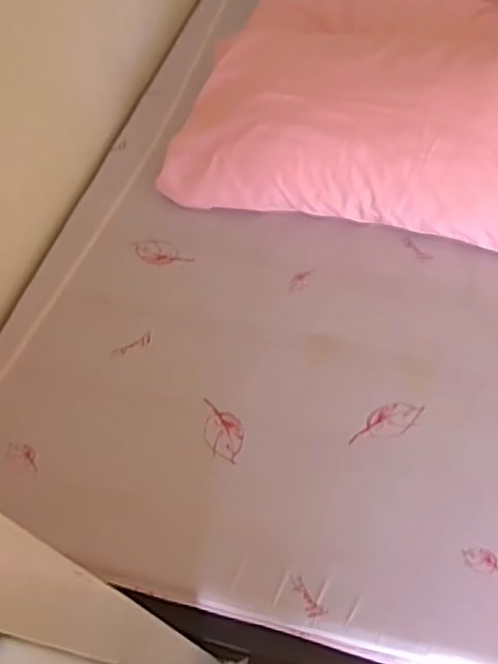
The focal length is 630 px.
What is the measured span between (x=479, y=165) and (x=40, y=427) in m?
0.820

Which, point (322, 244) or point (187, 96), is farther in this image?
point (187, 96)

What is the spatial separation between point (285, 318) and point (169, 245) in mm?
266

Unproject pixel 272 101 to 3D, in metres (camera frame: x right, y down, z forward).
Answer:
(0.042, -0.409, 1.096)

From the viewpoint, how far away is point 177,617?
2.891 ft

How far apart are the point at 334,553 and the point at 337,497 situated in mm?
76

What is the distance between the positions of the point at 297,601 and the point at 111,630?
36.3 centimetres

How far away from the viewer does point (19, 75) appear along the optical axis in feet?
3.483

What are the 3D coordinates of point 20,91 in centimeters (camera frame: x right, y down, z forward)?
(-37.6, -40.1, 107.4)

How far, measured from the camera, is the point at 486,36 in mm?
1181

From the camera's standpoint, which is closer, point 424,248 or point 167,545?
point 167,545

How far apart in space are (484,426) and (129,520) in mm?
546

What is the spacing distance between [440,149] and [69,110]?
677 mm

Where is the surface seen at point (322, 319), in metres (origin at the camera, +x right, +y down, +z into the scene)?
(0.126, -0.022, 1.063)

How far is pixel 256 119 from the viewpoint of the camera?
42.97 inches

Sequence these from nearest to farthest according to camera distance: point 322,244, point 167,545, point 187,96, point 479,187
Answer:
point 167,545, point 479,187, point 322,244, point 187,96

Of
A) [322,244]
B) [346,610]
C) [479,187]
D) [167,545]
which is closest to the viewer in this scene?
[346,610]

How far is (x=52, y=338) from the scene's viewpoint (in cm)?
107.1

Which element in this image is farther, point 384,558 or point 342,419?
point 342,419

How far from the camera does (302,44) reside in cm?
115.7

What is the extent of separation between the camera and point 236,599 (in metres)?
0.862

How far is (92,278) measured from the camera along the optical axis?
1143 millimetres

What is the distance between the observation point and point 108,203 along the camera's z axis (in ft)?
4.048
